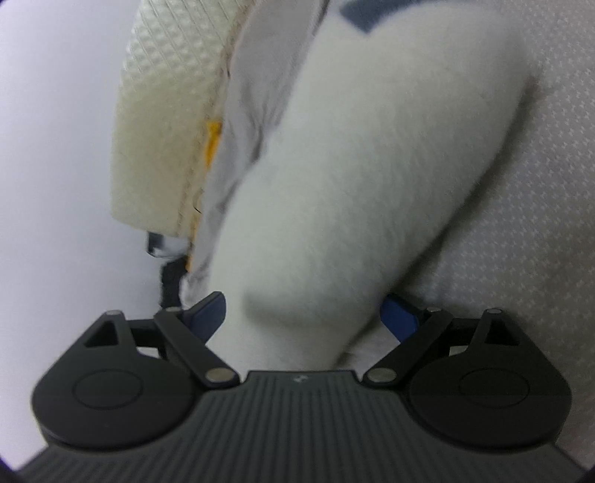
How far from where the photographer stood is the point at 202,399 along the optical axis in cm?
5.0

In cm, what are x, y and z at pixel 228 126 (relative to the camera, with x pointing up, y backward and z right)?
(23.8, -56.2, -16.8)

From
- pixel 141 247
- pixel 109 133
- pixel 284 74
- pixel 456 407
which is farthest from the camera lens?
pixel 141 247

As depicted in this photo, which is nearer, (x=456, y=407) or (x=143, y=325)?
(x=456, y=407)

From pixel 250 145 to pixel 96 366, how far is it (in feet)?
1.75

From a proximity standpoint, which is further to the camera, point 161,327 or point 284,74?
point 284,74

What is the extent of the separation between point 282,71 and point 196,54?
409mm

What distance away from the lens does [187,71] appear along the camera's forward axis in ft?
2.20

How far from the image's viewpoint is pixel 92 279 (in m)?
1.14

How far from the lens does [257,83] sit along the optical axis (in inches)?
19.18

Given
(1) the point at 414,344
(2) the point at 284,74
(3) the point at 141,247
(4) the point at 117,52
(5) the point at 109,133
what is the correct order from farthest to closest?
(3) the point at 141,247
(5) the point at 109,133
(4) the point at 117,52
(2) the point at 284,74
(1) the point at 414,344

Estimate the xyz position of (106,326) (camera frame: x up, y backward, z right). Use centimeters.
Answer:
(-3.1, -7.0, -6.5)

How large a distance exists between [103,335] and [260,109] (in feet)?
1.69

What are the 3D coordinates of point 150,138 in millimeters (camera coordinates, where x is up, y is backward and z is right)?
(323, -789, -522)

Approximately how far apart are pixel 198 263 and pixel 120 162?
1.708ft

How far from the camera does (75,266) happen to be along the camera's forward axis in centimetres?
108.9

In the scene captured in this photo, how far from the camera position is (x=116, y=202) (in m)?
0.94

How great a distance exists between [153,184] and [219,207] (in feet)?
1.55

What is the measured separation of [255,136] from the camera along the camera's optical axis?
20.60 inches

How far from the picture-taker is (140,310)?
1242 mm

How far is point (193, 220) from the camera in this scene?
1.04 m

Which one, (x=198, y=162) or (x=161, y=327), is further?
(x=198, y=162)

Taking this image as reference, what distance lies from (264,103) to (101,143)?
0.76 metres
